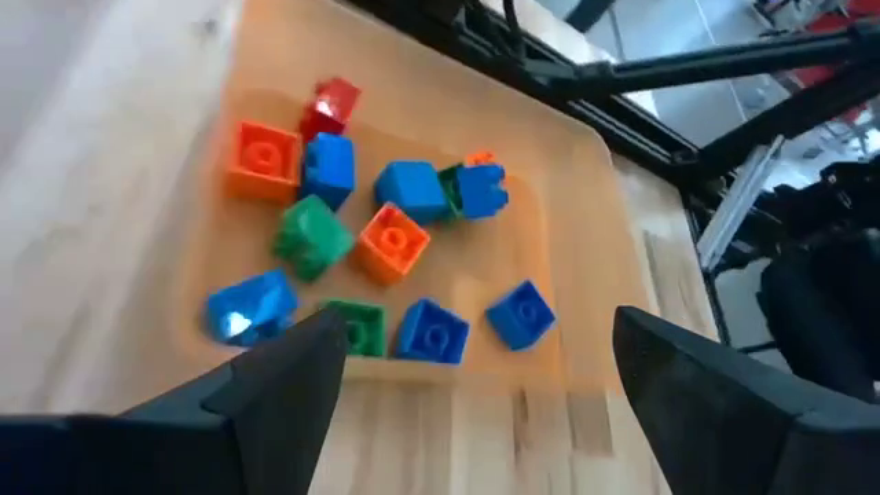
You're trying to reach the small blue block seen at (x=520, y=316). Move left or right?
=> right
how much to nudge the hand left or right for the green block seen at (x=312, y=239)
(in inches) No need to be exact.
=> left: 3 in
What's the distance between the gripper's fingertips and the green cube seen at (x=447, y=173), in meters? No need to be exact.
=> roughly 0.19 m
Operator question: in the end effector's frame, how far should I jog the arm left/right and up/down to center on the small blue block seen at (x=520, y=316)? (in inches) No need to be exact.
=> right: 1 in, down: 3 in
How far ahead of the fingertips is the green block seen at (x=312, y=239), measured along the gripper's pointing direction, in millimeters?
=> roughly 103 mm
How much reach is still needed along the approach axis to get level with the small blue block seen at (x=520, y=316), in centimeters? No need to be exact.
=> roughly 15 cm
